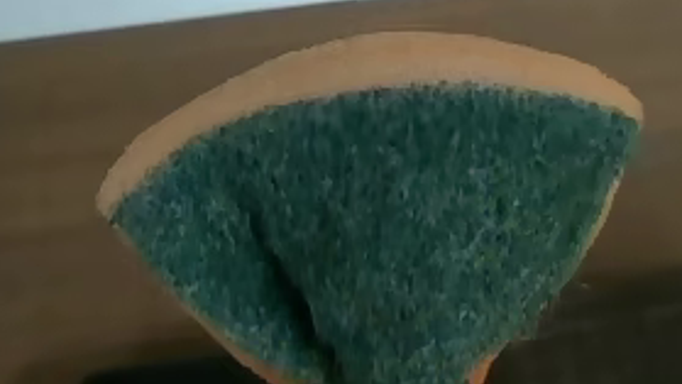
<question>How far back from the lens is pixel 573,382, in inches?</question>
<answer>About 16.2 inches</answer>
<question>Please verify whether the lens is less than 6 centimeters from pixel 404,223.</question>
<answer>No</answer>
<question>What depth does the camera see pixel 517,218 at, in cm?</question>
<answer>About 8.2 centimeters</answer>
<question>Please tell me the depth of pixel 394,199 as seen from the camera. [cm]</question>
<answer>About 8.0 centimeters</answer>
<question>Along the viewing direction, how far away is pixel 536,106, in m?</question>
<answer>About 0.077 meters</answer>
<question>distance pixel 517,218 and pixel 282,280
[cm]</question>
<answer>About 2.5 centimeters</answer>
